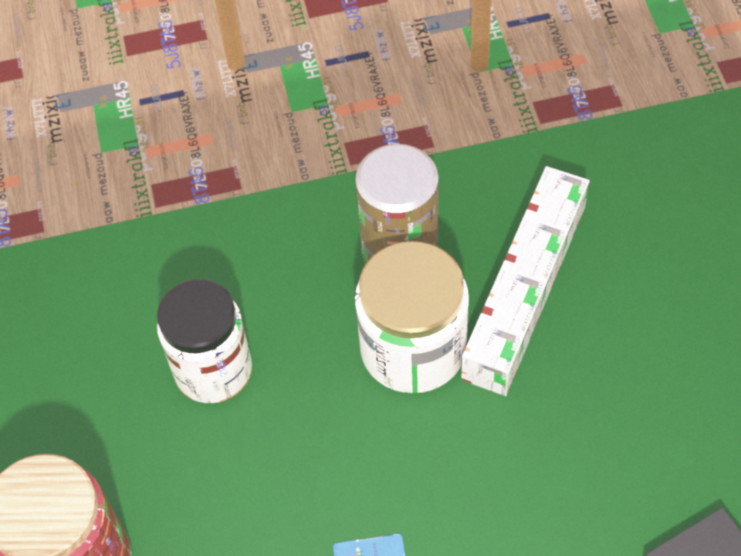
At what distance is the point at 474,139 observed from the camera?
208.1 cm

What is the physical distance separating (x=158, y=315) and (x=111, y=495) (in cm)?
15.6

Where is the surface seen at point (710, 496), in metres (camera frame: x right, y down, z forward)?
(0.268, 0.172, 1.092)

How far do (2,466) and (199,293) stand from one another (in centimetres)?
22.2

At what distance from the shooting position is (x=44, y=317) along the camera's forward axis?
3.930ft

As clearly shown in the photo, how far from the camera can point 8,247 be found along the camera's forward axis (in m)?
1.235

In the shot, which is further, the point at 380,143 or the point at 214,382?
the point at 380,143

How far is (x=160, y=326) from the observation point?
3.519ft

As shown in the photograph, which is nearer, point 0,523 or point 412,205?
point 0,523

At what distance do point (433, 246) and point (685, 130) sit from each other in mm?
317

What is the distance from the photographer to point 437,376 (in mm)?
1125

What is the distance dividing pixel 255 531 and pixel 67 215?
105.4 centimetres

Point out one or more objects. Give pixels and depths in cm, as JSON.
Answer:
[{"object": "can", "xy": [396, 198], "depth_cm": 109.9}]

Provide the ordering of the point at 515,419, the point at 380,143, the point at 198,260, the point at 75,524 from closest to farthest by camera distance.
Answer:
the point at 75,524 < the point at 515,419 < the point at 198,260 < the point at 380,143

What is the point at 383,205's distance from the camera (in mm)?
1098

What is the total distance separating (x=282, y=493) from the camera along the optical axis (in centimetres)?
110.8

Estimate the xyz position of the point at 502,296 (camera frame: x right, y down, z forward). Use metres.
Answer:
(0.109, 0.016, 1.138)

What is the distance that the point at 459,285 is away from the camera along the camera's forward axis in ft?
3.523
